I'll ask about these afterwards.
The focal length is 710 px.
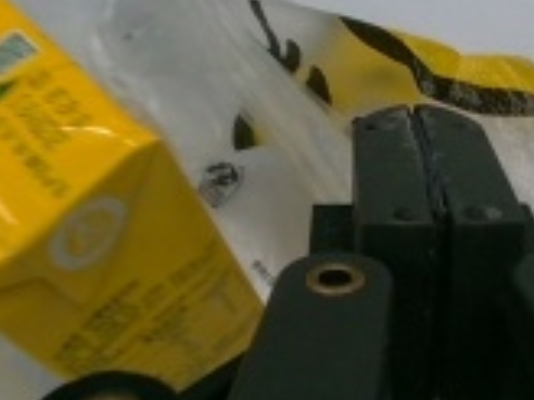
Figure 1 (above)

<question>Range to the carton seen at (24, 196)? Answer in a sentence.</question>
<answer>The carton seen at (24, 196) appears at a camera distance of 0.120 meters.</answer>
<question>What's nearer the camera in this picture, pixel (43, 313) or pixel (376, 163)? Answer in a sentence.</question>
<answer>Comparing pixel (43, 313) with pixel (376, 163), the nearer to the camera is pixel (376, 163).</answer>
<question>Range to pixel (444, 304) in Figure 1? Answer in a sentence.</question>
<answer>The picture puts pixel (444, 304) in Figure 1 at a depth of 0.080 meters.</answer>
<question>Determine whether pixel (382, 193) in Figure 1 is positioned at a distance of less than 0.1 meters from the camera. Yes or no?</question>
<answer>yes</answer>
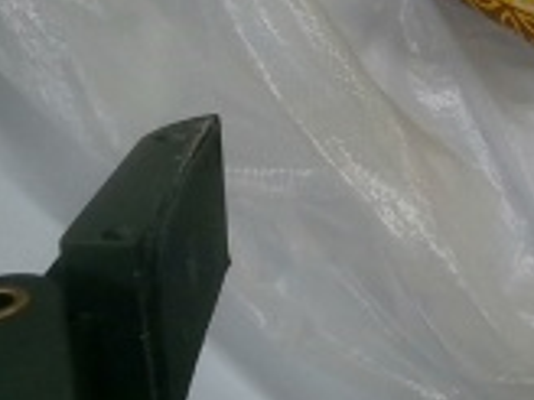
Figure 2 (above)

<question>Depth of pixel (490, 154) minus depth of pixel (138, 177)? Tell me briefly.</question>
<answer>The range offset of pixel (490, 154) beyond pixel (138, 177) is 0.093 meters.</answer>
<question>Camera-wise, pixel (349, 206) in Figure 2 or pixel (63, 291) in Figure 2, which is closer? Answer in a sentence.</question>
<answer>For pixel (349, 206) in Figure 2 versus pixel (63, 291) in Figure 2, closer to the camera is pixel (63, 291) in Figure 2.</answer>
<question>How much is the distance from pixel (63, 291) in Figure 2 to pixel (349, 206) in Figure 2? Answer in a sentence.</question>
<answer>A straight line from pixel (63, 291) in Figure 2 to pixel (349, 206) in Figure 2 would be 0.113 meters long.</answer>
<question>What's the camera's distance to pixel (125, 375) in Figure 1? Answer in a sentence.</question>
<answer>Measured from the camera, pixel (125, 375) in Figure 1 is 0.065 meters away.</answer>
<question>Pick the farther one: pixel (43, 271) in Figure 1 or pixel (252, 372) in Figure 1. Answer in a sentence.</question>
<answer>Between pixel (43, 271) in Figure 1 and pixel (252, 372) in Figure 1, the one lying at greater depth is pixel (43, 271) in Figure 1.</answer>
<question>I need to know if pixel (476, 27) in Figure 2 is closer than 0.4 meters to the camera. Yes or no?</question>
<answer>yes</answer>
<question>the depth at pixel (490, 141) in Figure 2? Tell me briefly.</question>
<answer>The depth at pixel (490, 141) in Figure 2 is 0.182 meters.</answer>
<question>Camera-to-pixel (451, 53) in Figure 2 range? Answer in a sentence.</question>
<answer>Seen from the camera, pixel (451, 53) in Figure 2 lies at a depth of 0.201 meters.</answer>
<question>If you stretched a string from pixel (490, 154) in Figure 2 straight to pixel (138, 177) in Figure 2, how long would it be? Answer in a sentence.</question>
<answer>Taking depth into account, pixel (490, 154) in Figure 2 and pixel (138, 177) in Figure 2 are 0.119 meters apart.</answer>
